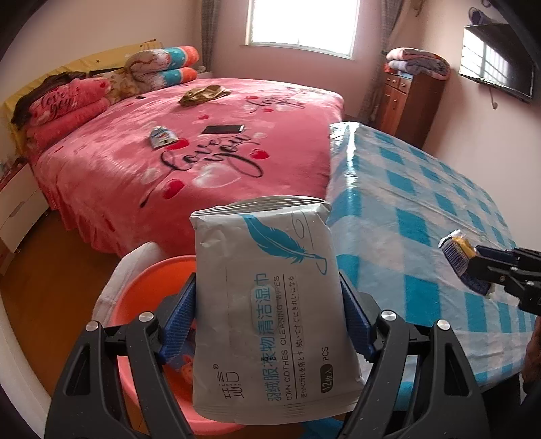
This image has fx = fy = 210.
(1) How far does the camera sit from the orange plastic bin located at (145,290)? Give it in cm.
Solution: About 23.4 centimeters from the camera.
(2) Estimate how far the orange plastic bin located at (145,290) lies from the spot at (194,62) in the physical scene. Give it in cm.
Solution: Straight line: 227.2 centimeters.
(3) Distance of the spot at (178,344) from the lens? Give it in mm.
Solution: The camera is 73 millimeters from the spot at (178,344).
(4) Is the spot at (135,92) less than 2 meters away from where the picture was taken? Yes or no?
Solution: Yes.
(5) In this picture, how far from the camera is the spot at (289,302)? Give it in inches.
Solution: Maybe 3.6 inches.
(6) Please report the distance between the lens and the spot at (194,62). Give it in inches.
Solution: Around 62.3 inches.
